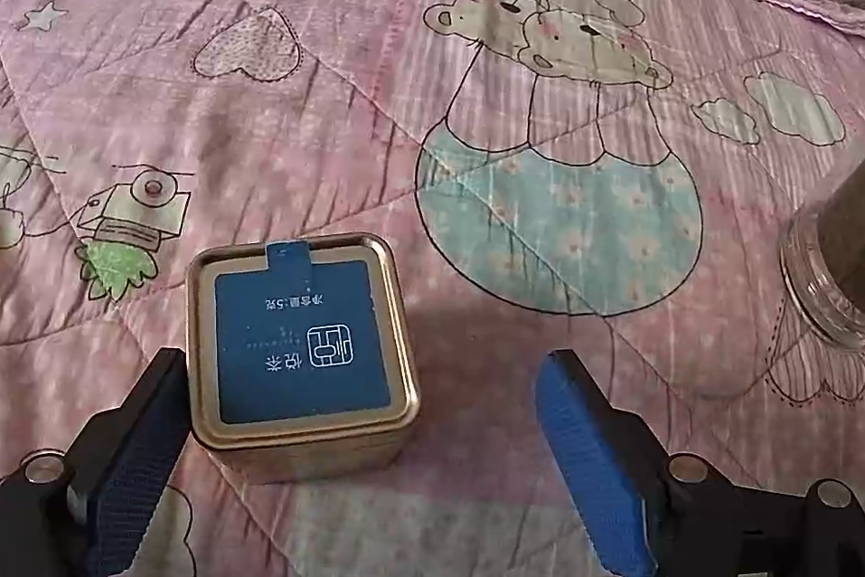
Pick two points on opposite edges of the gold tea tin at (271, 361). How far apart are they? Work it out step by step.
Physical span ≈ 4.6 cm
Opposite edges: (189, 371), (408, 347)
Span in pixels = √((408 − 189)² + (371 − 347)²) = 220 px
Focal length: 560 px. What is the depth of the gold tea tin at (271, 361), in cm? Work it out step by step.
Distance from the camera = focal length × physical span / span in pixels = 560 × 4.6 / 220 = 11.7 cm
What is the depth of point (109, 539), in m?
0.067
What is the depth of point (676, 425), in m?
0.144
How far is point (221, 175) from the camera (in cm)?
19.3
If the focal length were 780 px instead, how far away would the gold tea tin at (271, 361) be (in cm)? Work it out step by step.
Distance from the camera = focal length × physical span / span in pixels = 780 × 4.6 / 220 = 16.3 cm
